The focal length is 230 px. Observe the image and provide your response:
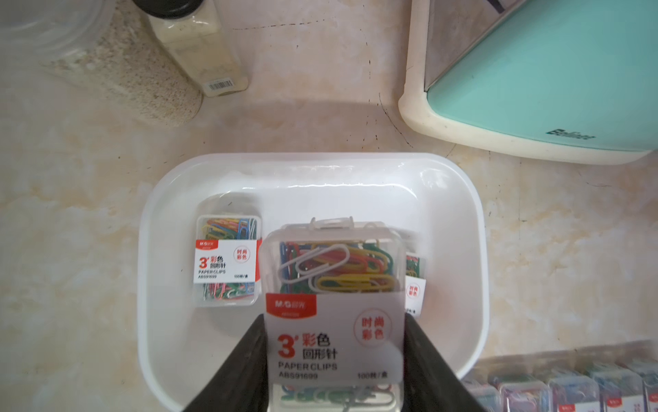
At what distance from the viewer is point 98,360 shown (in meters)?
0.198

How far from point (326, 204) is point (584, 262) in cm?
30.2

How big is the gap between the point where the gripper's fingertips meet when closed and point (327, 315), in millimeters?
24

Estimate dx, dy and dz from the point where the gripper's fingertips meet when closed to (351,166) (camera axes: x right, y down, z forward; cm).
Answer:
(1.6, -7.4, 8.6)

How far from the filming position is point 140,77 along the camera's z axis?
145 mm

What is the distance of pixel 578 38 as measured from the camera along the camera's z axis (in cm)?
11.4

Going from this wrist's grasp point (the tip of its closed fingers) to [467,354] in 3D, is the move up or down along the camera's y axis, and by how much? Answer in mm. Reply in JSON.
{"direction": "down", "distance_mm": 61}

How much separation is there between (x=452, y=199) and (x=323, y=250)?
162 mm

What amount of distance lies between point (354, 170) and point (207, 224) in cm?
13.0

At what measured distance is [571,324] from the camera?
0.256 m

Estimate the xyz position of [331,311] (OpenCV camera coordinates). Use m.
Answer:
(0.000, 0.035, 0.076)

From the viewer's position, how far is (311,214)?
0.221 metres

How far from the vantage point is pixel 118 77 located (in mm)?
135

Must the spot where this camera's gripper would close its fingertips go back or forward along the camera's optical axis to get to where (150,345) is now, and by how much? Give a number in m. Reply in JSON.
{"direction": "forward", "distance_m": 0.049}

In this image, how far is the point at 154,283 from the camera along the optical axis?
149 mm

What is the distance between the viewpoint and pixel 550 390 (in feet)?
0.748

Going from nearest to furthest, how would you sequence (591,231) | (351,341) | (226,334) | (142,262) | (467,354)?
(351,341)
(142,262)
(467,354)
(226,334)
(591,231)

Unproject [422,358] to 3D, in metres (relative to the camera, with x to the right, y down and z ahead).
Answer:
(0.028, 0.045, 0.070)

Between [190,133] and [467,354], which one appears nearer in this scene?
[467,354]

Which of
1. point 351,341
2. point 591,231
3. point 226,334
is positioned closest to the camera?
point 351,341

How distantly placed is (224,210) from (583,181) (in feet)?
1.296

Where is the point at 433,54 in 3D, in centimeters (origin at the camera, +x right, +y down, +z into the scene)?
(8.9, -11.8, 20.0)

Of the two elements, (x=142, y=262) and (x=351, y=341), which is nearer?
(x=351, y=341)

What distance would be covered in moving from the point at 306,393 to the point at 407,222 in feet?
0.602

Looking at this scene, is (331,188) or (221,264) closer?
(221,264)

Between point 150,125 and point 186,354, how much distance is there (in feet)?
0.603

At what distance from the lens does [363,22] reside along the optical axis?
0.240 meters
